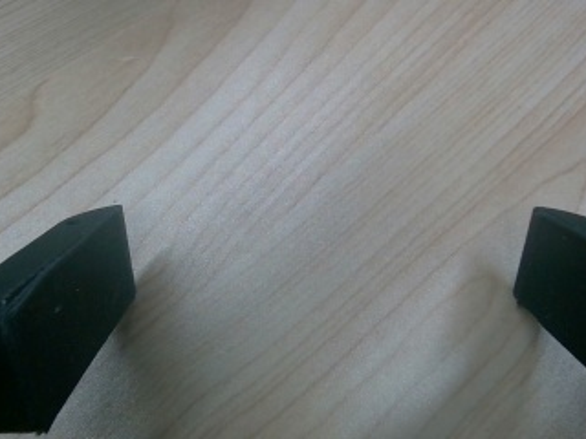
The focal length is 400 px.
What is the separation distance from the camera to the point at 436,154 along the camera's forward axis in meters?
0.14

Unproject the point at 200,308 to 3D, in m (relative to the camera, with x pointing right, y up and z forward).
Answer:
(-0.028, -0.027, 0.122)

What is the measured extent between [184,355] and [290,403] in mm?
34

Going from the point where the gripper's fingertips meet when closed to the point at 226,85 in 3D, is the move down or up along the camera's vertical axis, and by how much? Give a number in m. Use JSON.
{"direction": "up", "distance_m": 0.053}

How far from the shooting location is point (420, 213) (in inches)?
5.21

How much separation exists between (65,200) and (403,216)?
0.11 m

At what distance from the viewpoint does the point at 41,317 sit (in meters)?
0.06

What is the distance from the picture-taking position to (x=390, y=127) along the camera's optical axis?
0.14m

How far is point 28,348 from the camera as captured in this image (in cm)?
6.0

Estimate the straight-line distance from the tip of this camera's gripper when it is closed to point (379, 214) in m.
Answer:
0.03

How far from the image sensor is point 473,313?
0.397 feet

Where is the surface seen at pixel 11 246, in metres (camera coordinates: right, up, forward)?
(-0.092, -0.009, 0.128)

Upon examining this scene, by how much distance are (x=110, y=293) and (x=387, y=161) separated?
9.7 cm

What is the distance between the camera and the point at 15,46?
15.7 cm

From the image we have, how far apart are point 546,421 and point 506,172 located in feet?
0.26

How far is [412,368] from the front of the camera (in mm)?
115

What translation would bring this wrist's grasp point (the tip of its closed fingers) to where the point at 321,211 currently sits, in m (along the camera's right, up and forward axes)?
(0.000, 0.005, 0.021)

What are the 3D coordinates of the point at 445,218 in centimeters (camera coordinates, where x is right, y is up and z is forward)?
(5.1, 0.0, 13.2)

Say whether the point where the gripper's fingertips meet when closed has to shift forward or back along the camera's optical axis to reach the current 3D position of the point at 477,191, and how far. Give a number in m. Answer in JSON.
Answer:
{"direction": "forward", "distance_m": 0.024}

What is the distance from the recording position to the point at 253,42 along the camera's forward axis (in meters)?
0.16

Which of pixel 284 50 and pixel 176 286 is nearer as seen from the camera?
pixel 176 286

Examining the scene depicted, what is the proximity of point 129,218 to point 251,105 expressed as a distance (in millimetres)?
59

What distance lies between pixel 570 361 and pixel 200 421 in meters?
0.11

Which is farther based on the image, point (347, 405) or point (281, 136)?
point (281, 136)

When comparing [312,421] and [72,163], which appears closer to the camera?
[312,421]
